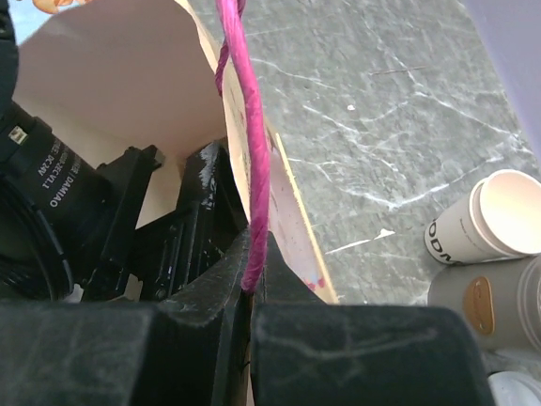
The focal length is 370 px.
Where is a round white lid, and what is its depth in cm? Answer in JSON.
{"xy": [522, 398], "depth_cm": 42.4}
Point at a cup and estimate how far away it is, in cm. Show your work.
Location: (508, 218)
Opposite edges: (486, 178), (496, 258)
Apparent span = √((496 − 486)² + (258 − 178)²) = 81 px
Actual span ≈ 8.3 cm
Distance = focal length × actual span ÷ apparent span = 370 × 8.3 ÷ 81 = 37.9 cm
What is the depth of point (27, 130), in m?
0.134
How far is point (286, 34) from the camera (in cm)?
52.3
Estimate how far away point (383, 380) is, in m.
0.030
